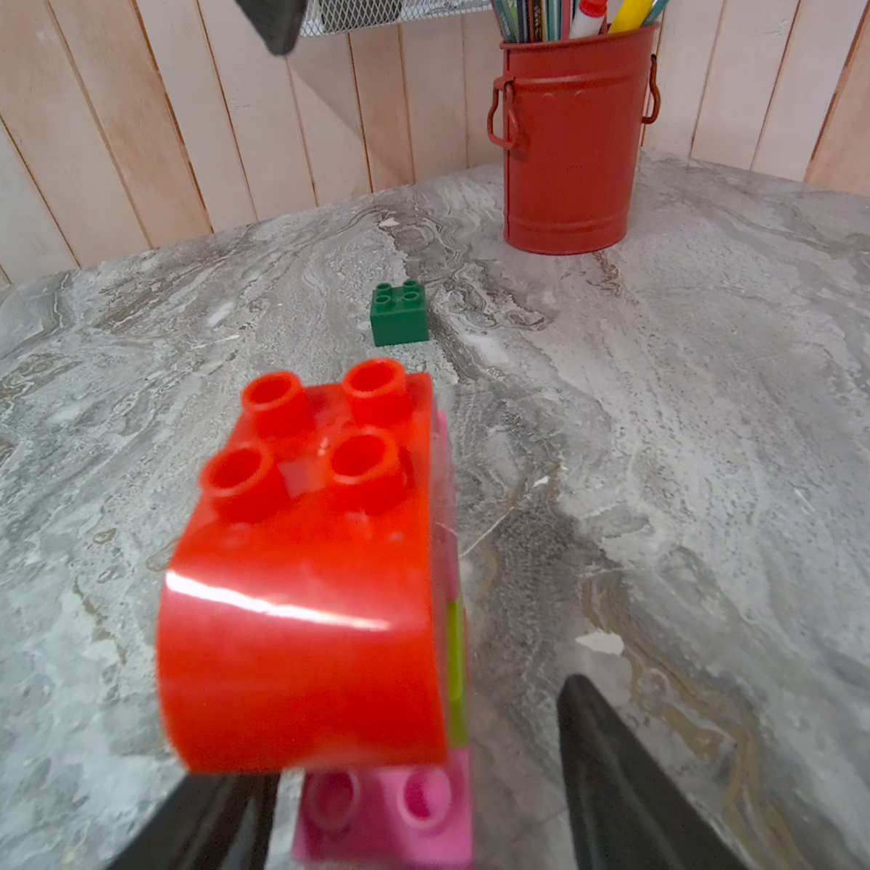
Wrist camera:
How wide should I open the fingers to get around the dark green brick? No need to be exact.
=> 32 millimetres
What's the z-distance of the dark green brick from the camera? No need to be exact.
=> 276 millimetres
